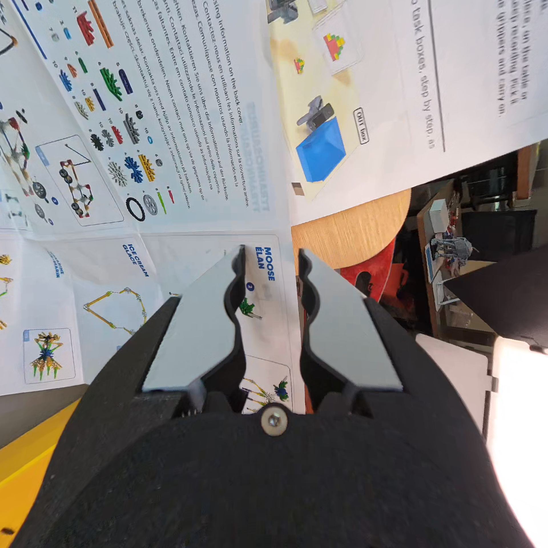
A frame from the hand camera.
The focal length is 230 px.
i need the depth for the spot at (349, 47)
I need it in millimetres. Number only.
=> 103
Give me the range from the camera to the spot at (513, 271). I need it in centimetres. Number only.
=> 16.4
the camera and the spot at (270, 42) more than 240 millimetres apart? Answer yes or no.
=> No
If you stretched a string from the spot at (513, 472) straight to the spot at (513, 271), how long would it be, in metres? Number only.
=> 0.182
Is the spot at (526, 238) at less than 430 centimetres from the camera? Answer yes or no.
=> Yes
